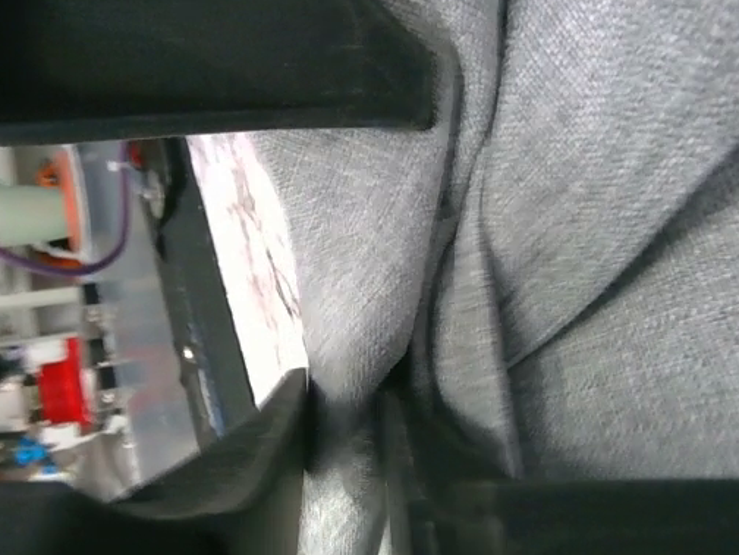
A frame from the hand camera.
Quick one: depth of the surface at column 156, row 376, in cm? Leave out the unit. 49
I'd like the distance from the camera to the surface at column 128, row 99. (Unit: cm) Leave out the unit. 10
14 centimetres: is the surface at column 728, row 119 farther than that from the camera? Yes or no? No
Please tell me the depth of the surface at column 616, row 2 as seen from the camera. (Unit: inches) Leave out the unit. 3
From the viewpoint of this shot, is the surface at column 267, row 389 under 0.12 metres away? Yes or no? No
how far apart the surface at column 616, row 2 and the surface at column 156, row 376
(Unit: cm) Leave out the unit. 48
